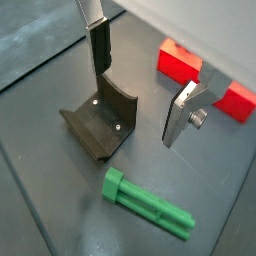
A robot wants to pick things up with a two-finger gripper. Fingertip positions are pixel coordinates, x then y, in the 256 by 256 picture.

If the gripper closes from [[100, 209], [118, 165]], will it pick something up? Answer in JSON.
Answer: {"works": false, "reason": "off_balance"}

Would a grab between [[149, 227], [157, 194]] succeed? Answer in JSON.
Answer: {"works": true}

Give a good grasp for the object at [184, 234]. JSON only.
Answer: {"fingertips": [[142, 226], [150, 189]]}

